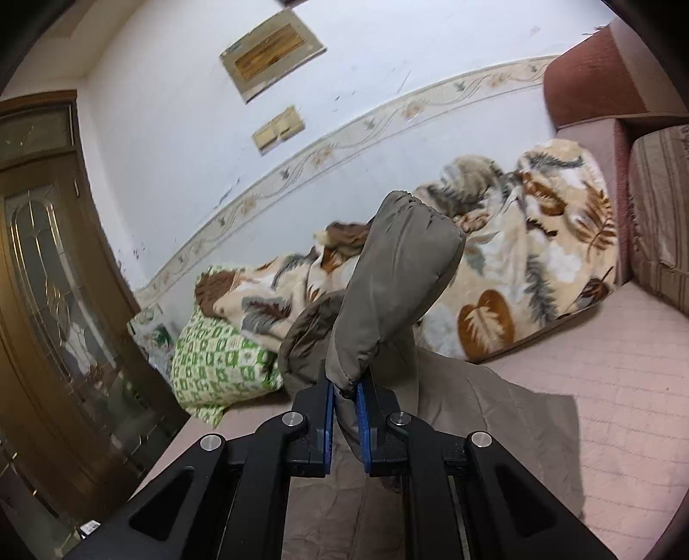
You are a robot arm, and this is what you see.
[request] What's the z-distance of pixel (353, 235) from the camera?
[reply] Around 638 millimeters
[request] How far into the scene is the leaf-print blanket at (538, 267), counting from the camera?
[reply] Around 377 millimeters
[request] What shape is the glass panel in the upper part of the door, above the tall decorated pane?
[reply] roughly rectangular
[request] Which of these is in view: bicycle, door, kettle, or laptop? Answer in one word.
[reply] door
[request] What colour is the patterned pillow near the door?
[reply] green and white
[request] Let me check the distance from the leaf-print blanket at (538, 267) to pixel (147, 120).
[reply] Around 1570 millimeters
